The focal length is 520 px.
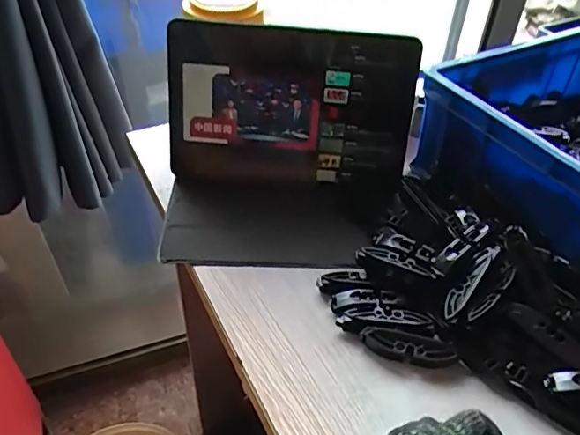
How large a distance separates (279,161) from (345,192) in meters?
0.082

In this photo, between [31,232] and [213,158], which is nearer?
[213,158]

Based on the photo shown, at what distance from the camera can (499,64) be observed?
590mm

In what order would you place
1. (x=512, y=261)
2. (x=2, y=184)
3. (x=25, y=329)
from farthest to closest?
(x=25, y=329)
(x=2, y=184)
(x=512, y=261)

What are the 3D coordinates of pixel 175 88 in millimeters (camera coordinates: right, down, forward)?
(-126, -143, 571)

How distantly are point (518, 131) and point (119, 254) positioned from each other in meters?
1.147

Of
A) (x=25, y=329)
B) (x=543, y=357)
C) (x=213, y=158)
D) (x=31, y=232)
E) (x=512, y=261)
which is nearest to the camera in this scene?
(x=543, y=357)

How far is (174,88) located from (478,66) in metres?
0.339

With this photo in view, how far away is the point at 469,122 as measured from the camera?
498 millimetres

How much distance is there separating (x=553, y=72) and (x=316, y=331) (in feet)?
1.502

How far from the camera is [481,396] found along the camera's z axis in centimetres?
39.7

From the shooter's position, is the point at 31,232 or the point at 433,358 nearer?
the point at 433,358

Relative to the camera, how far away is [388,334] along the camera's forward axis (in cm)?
42.2

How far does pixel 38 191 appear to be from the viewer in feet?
2.263

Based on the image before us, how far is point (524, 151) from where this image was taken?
465 millimetres

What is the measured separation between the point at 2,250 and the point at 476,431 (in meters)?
1.012

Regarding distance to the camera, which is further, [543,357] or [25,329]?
[25,329]

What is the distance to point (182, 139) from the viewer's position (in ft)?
1.961

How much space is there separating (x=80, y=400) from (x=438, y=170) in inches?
39.01

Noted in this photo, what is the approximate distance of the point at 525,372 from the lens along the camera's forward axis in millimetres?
400

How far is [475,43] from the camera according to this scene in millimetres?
1024

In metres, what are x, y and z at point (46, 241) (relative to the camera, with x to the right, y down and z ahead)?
(-0.483, 0.048, 1.024)

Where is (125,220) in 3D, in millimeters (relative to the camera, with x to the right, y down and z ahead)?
(-393, 7, 1235)
